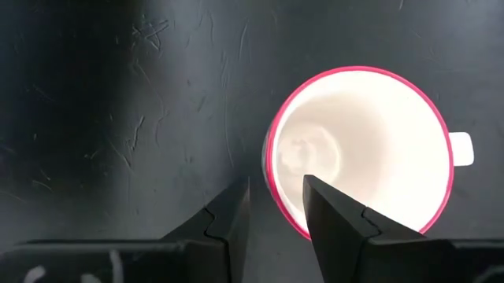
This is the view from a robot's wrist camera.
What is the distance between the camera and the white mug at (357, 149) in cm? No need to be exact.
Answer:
The distance from the camera to the white mug at (357, 149) is 16 centimeters.
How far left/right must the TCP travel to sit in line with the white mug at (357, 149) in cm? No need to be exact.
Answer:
The lateral move that lines the hand up with the white mug at (357, 149) is 6 centimeters to the right.
